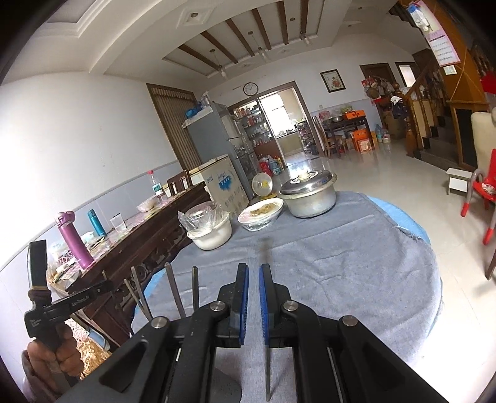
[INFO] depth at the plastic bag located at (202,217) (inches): 26.0
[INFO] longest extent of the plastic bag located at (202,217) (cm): 16.9
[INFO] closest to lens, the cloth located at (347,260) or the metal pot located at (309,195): cloth
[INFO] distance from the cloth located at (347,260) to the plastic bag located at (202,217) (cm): 48.9
